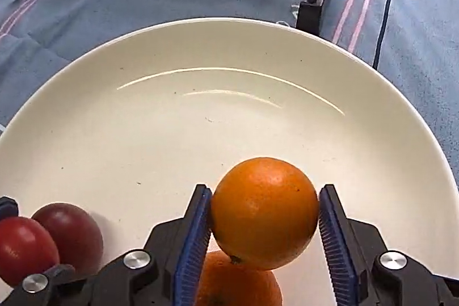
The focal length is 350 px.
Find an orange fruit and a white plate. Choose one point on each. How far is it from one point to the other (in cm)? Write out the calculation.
Orange fruit: pixel (265, 202), depth ≈ 10.7 cm
White plate: pixel (152, 115), depth ≈ 20.7 cm
Gap across the image ≈ 7.4 cm
Depth gap = 20.7 − 10.7 = 10.0 cm
Straight-line distance = √(gap across the image² + depth gap²) = √(7.4² + 10.0²) = 12.4 cm
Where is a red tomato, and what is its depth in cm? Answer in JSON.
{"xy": [23, 248], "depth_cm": 10.1}
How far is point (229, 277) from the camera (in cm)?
11.8
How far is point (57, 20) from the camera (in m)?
0.27
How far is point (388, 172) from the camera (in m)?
0.17
